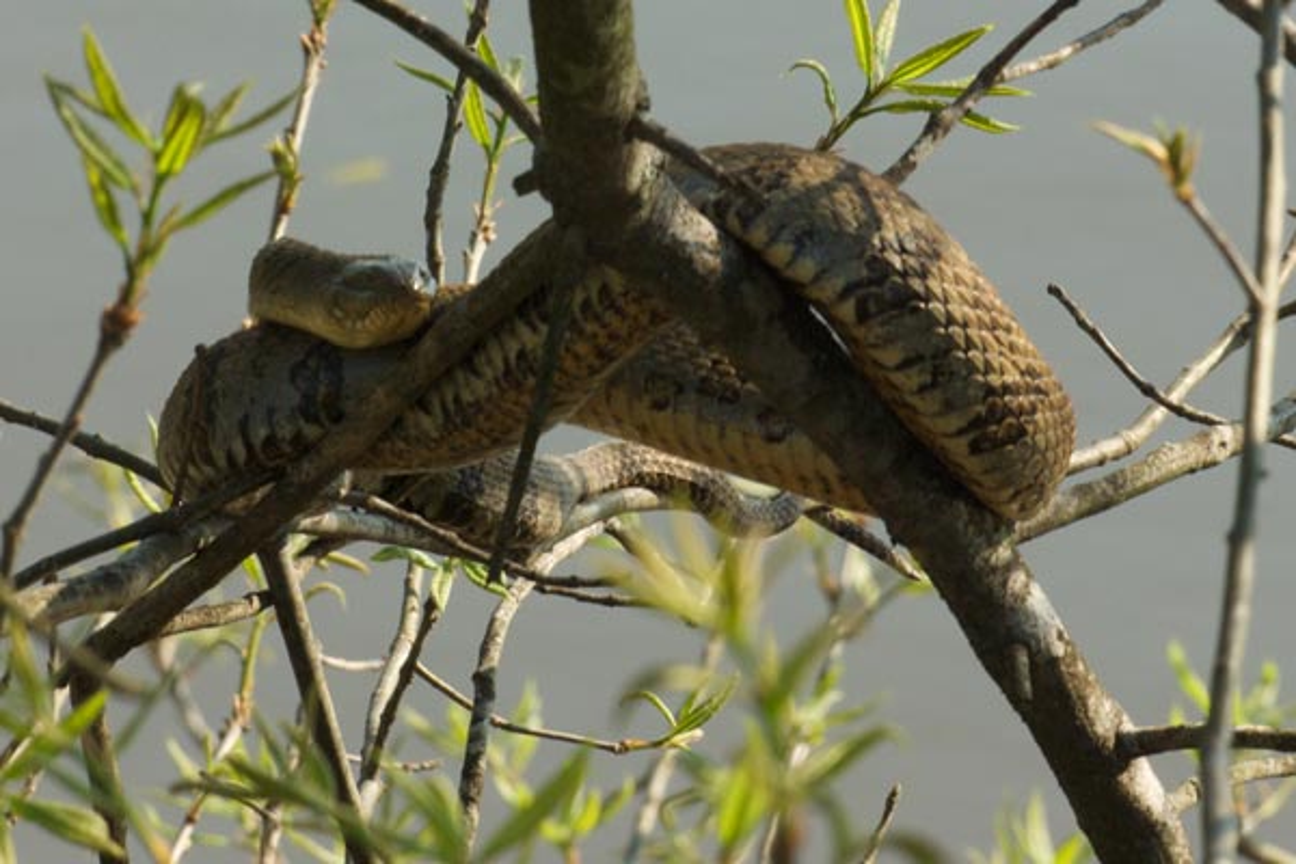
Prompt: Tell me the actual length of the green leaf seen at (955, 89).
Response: The span of the green leaf seen at (955, 89) along its longest direction is 4 centimetres.

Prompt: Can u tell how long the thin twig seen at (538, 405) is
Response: The actual length of the thin twig seen at (538, 405) is close to 8 centimetres.

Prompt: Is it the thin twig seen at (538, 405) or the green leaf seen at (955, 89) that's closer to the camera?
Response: In the comparison between the thin twig seen at (538, 405) and the green leaf seen at (955, 89), the closer to the camera is the thin twig.

